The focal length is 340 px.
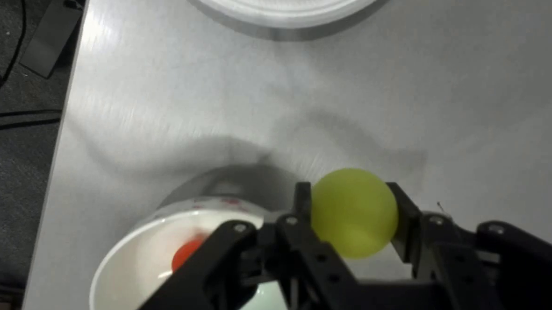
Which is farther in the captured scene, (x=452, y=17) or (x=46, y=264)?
(x=46, y=264)

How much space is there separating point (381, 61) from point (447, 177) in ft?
0.475

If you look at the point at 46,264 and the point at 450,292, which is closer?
the point at 450,292

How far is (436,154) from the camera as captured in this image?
332mm

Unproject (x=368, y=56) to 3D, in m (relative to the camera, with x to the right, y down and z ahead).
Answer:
(0.076, -0.081, 0.282)

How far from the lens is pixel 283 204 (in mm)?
330

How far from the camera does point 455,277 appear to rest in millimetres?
88

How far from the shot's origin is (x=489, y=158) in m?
0.342

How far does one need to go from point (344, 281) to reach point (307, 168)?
0.760 ft

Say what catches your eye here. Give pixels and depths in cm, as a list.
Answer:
- bowl (128,277): 28.3 cm
- yellow ball (354,220): 14.7 cm
- plate (285,18): 23.8 cm
- table (475,80): 30.5 cm

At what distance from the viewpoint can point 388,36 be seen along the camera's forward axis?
10.94 inches

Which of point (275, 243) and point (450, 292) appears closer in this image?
point (450, 292)

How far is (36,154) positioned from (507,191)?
1.241 m

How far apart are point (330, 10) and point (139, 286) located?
27.3 centimetres

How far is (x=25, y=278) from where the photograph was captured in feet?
4.145

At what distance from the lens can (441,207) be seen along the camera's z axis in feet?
1.176

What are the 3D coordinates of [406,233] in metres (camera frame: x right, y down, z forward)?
(0.052, 0.032, 0.137)

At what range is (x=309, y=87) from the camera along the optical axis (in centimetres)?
28.6
